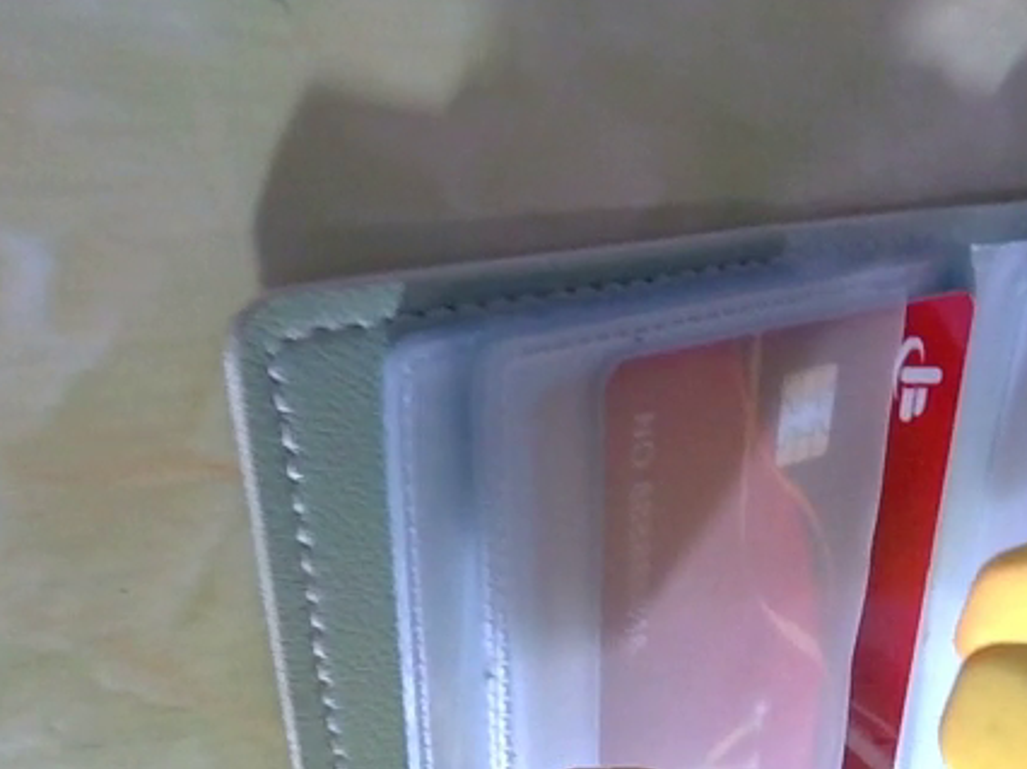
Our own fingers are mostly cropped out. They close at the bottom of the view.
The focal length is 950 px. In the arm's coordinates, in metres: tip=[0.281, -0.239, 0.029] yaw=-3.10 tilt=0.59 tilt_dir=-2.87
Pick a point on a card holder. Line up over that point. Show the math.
Card holder: pixel (432, 411)
Going straight down, the gripper lands at: (572, 724)
Gap right in the picture ≈ -0.012 m
Gap up in the picture ≈ 0.037 m
Picture right, in the arm's axes = (cos(yaw), sin(yaw)) = (cos(-3.10), sin(-3.10)) = (-0.999, -0.042)
Picture up, in the arm's axes = (-sin(yaw), cos(yaw)) = (0.042, -0.999)
Move = gap right * picture right + gap up * picture up = -0.012 * (-0.999, -0.042) + 0.037 * (0.042, -0.999) = (0.014, -0.036) m
Goal = tip + move = (0.281, -0.239) + (0.014, -0.036) = (0.295, -0.275) m
Length of the move = sqrt(0.014^2 + (-0.036)^2) = 0.039 m
Lined up before moving (within 0.02 m)? 0.039 >= 0.02, so no
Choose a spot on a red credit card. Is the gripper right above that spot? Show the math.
Red credit card: pixel (929, 362)
Going straight down, the gripper lands at: (572, 724)
Gap right in the picture ≈ 0.048 m
Gap up in the picture ≈ 0.033 m
Picture right, in the arm's axes = (cos(yaw), sin(yaw)) = (cos(-3.10), sin(-3.10)) = (-0.999, -0.042)
Picture up, in the arm's axes = (-sin(yaw), cos(yaw)) = (0.042, -0.999)
Move = gap right * picture right + gap up * picture up = 0.048 * (-0.999, -0.042) + 0.033 * (0.042, -0.999) = (-0.047, -0.035) m
Goal = tip + move = (0.281, -0.239) + (-0.047, -0.035) = (0.234, -0.274) m
Length of the move = sqrt((-0.047)^2 + (-0.035)^2) = 0.059 m
Lined up (within 0.02 m)? 0.059 >= 0.02, so no
